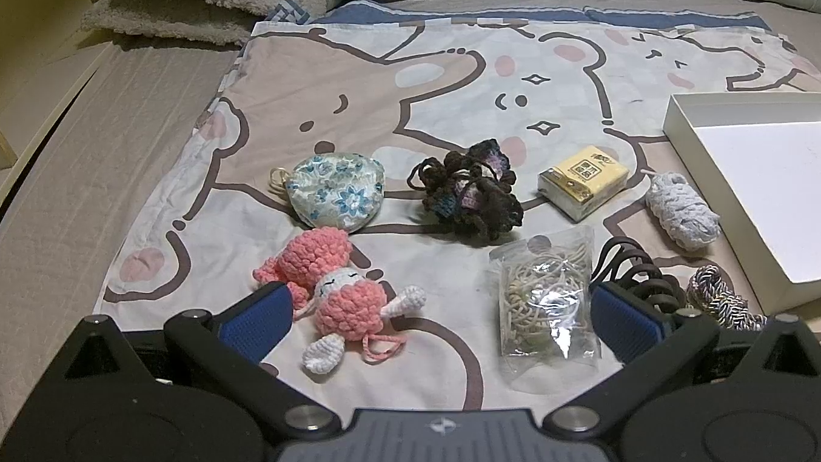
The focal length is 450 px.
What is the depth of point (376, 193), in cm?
41.5
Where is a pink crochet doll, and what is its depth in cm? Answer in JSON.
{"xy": [319, 251], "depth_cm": 34.6}
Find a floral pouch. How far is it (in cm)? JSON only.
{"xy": [333, 191], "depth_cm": 40.7}
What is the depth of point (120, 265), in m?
0.34
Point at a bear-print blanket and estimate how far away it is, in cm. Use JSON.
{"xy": [397, 95], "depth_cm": 56.5}
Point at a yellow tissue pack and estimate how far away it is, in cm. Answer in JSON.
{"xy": [589, 177], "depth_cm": 40.5}
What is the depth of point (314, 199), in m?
0.40
